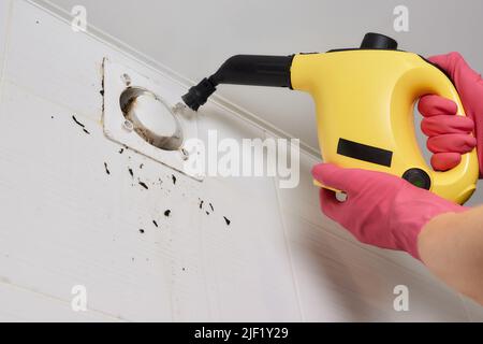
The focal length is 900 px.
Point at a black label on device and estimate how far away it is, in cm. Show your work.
Pixel: (364, 153)
Edges: (337, 146), (392, 159)
Size in the image = sqrt((392 - 337)**2 + (159 - 146)**2) = 57 px
Actual size ~ 6.3 cm
Depth = focal length * actual size / size in the image = 900 * 6.3 / 57 = 99.5 cm
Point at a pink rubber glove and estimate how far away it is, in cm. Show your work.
Pixel: (379, 206)
Edges: (313, 176), (464, 210)
Size in the image = sqrt((464 - 313)**2 + (210 - 176)**2) = 155 px
Actual size ~ 16.9 cm
Depth = focal length * actual size / size in the image = 900 * 16.9 / 155 = 98.1 cm
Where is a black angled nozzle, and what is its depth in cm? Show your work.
Pixel: (243, 75)
Edges: (181, 97), (292, 59)
Size in the image = sqrt((292 - 181)**2 + (97 - 59)**2) = 117 px
Actual size ~ 14.2 cm
Depth = focal length * actual size / size in the image = 900 * 14.2 / 117 = 109.2 cm
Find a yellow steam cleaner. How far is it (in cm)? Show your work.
Pixel: (359, 106)
Edges: (236, 55), (477, 158)
Size in the image = sqrt((477 - 236)**2 + (158 - 55)**2) = 262 px
Actual size ~ 29.7 cm
Depth = focal length * actual size / size in the image = 900 * 29.7 / 262 = 102.0 cm
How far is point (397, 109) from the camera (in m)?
1.02
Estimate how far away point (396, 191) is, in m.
0.97
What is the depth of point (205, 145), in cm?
109.9
